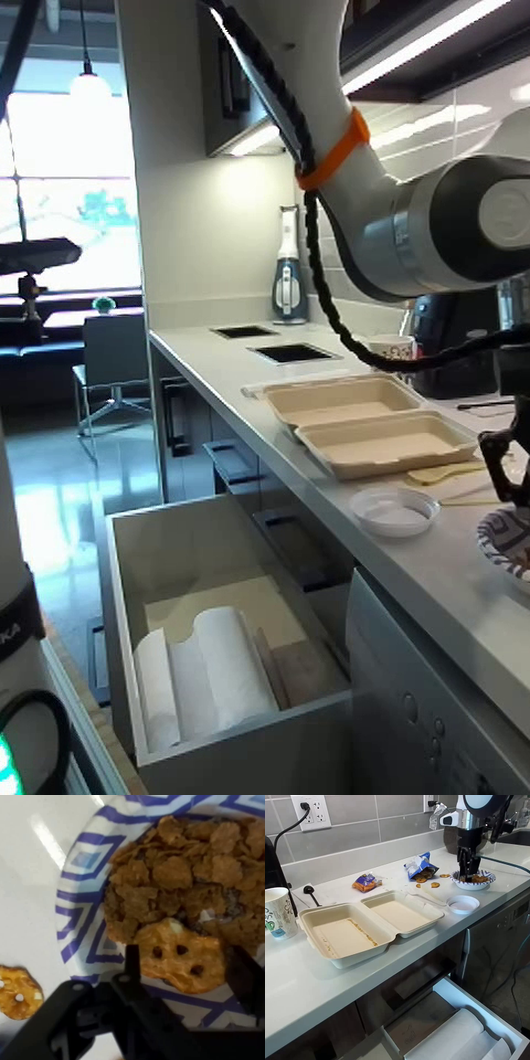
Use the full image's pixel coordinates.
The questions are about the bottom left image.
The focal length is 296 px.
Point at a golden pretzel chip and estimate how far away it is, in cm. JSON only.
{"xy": [172, 971], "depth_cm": 16.9}
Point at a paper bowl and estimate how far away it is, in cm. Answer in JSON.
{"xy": [85, 860], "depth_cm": 14.5}
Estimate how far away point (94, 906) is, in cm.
16.4
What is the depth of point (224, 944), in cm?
16.6
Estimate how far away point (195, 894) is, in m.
0.160
